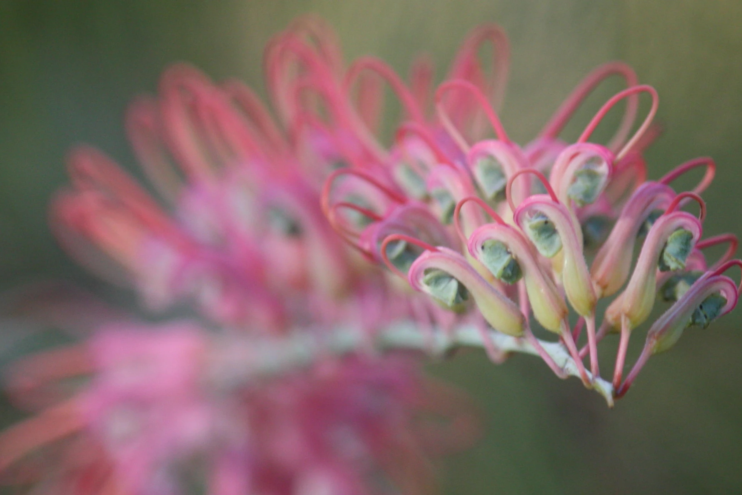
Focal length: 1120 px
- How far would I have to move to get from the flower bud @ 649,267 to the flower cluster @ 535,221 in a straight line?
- 0.8 cm
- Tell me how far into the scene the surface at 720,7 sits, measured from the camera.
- 11.2 cm
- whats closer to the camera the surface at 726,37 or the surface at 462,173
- the surface at 462,173
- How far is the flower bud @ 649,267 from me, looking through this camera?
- 7.8 cm
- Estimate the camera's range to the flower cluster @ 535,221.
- 7.8 cm
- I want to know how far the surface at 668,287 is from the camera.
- 8.1 cm
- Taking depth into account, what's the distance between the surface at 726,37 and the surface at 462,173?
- 3.9 cm
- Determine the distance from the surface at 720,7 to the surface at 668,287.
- 4.5 cm
